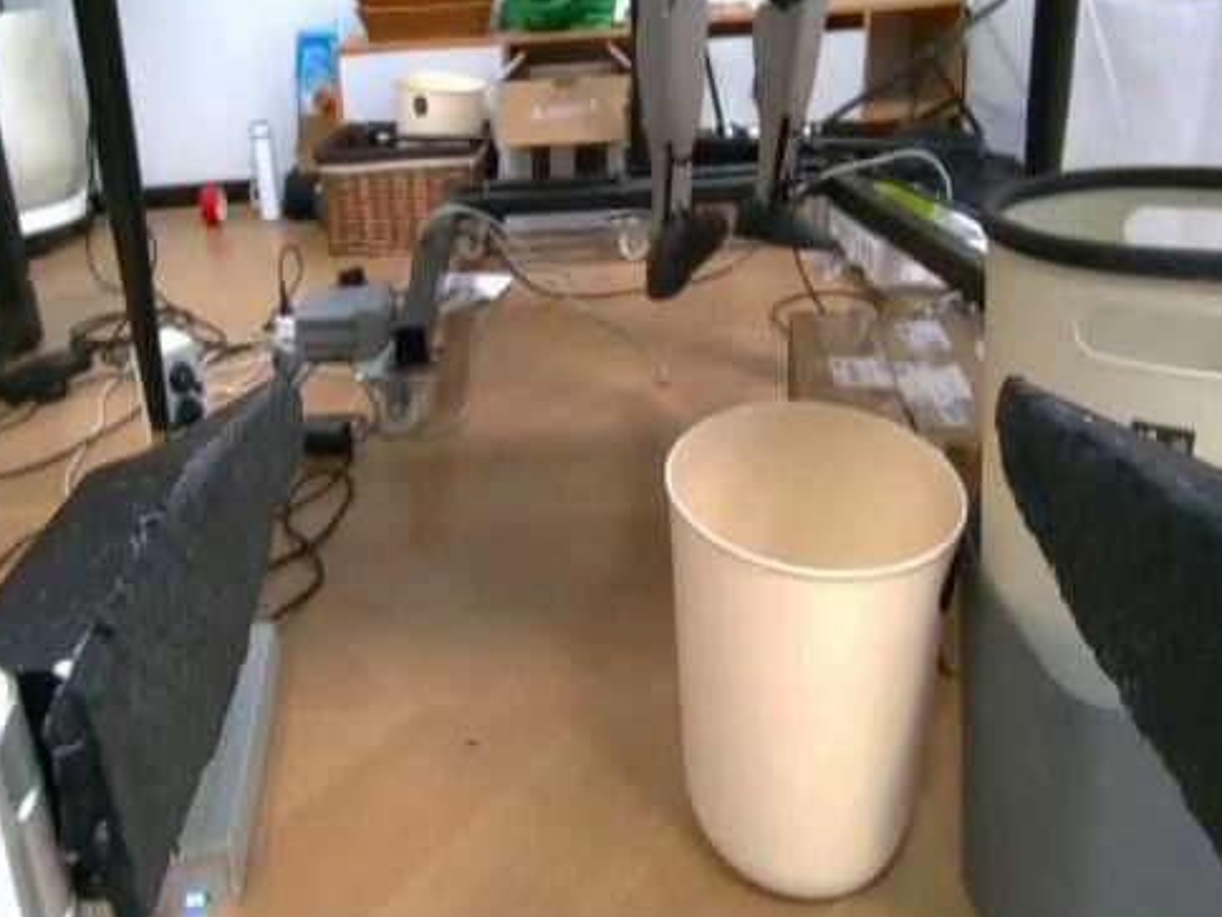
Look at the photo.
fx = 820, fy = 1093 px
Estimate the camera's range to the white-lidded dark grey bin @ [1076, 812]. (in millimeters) 494 millimeters.
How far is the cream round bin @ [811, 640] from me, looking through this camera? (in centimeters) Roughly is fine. 55 centimeters.
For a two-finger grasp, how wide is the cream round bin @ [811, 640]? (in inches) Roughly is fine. 7 inches.
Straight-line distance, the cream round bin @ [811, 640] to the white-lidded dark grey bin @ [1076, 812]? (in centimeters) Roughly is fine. 17 centimeters.
